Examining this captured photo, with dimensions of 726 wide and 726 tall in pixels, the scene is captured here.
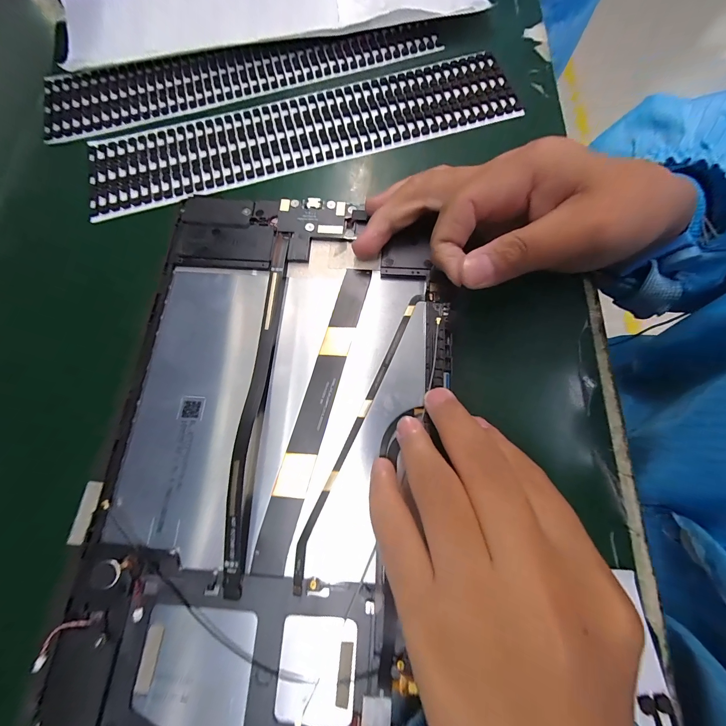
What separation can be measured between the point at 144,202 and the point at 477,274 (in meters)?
0.22

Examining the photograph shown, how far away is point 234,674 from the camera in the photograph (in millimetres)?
115

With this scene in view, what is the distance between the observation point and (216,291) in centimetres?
16.1

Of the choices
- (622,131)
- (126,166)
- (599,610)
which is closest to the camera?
(599,610)

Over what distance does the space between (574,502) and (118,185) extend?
335mm

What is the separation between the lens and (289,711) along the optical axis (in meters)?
0.11

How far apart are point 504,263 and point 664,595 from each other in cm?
18.4

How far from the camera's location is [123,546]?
127 mm

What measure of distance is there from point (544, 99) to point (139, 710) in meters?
0.40

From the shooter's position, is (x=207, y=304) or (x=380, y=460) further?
(x=207, y=304)

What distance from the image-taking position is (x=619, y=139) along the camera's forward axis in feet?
0.56

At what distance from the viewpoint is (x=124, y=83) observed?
0.24 metres

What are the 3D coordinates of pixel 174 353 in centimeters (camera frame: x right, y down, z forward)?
(-9.1, -0.5, 15.0)

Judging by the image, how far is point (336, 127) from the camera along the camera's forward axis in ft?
0.72

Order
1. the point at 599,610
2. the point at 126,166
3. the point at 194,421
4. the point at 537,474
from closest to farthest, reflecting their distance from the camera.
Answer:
the point at 599,610, the point at 537,474, the point at 194,421, the point at 126,166

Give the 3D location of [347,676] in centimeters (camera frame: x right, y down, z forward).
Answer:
(-0.6, 11.4, 11.3)

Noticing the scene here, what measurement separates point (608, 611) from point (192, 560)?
142 mm

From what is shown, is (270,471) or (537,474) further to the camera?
(270,471)

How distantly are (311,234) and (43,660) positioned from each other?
0.652ft

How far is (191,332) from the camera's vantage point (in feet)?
0.51

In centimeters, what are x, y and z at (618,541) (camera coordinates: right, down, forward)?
(12.1, 8.4, 14.6)

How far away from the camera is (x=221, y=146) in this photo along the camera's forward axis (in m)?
0.22

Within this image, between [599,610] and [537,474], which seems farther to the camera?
[537,474]
